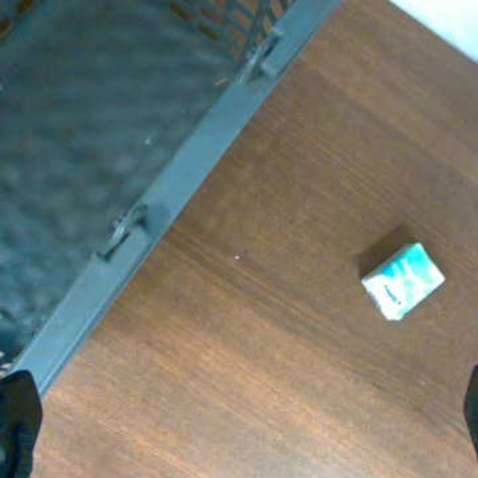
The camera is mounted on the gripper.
Question: Suppose the green packet located at <406, 278> gets nudged to the left in the picture; would it end up more centred?
Answer: Yes.

Question: Starting at the middle of the photo, does the path to the basket located at <37, 118> head towards or away from the left border?
Answer: Towards.

